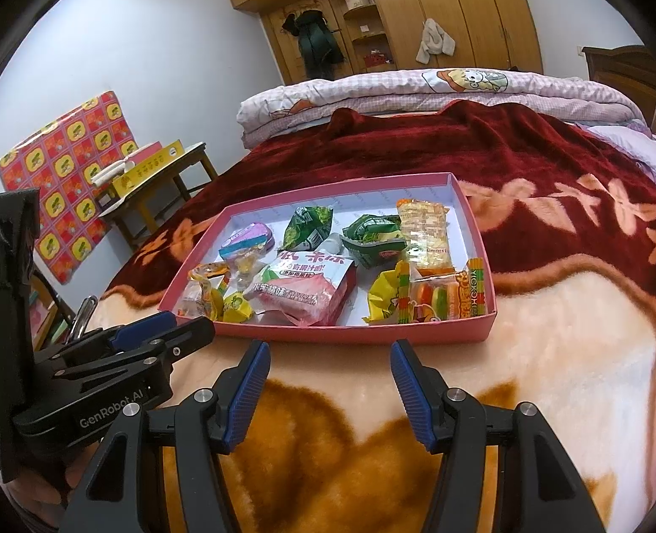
1. Camera-to-pixel [321, 254] range?
approx. 197 millimetres
2. Pixel [450, 86] is how far from the camera?
approx. 695 millimetres
3. ok so pixel [153, 371] and pixel [494, 302], which one is further away from the camera in this shot
pixel [494, 302]
4. At what distance from the camera does pixel [357, 464] appear?
approx. 114 millimetres
5. Depth reading at pixel [119, 175]?
approx. 991 millimetres
6. How far is pixel [249, 338] from me, looking through this camera?
approx. 202 millimetres
7. I'm wondering how far pixel [119, 175] is from pixel [249, 338].
approx. 1421 millimetres
